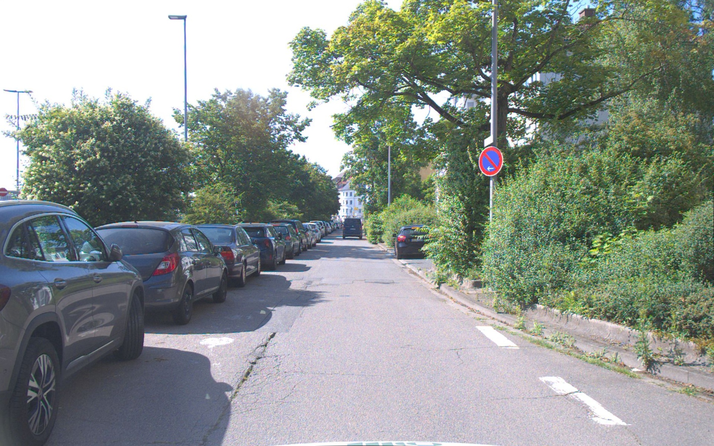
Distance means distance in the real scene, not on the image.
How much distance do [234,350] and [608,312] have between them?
4.83m

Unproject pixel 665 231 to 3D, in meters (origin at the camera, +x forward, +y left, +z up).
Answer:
(8.46, -4.26, -0.16)

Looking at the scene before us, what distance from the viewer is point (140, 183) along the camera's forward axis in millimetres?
12527

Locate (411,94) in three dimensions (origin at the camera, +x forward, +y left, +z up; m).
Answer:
(18.36, -1.48, 3.65)

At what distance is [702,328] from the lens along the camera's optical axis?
641 cm

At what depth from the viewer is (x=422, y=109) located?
2276 cm

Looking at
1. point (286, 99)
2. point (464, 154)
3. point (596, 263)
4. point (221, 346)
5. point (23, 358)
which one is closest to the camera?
point (23, 358)

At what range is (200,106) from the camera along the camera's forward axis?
30.0 m

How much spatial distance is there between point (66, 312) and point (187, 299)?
455 cm

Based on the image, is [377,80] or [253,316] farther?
[377,80]

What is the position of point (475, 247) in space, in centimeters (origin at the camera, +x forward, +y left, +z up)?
(1360, -256, -60)

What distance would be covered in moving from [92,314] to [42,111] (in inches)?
385

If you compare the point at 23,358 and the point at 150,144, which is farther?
the point at 150,144

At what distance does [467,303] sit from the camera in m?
11.6

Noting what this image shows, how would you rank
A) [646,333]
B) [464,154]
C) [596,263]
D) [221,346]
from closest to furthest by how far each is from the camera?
[646,333] → [221,346] → [596,263] → [464,154]

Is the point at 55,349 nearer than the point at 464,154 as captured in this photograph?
Yes

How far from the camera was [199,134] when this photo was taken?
106 ft

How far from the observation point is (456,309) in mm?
10912

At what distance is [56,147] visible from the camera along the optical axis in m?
11.3

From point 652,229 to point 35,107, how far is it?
11.5 metres

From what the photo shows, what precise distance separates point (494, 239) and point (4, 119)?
1021 cm

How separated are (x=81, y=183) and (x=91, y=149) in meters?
0.67

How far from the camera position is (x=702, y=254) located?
277 inches
